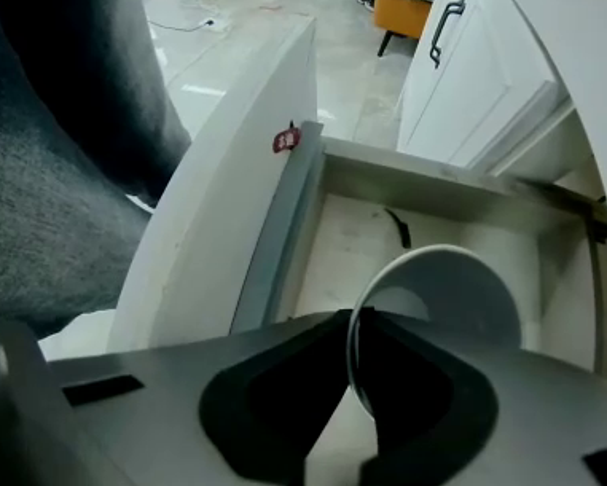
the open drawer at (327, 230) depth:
0.194 m
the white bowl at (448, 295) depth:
0.118 m
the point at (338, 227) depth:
0.194 m
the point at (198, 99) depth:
0.943 m
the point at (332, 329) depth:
0.095 m
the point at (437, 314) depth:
0.126 m
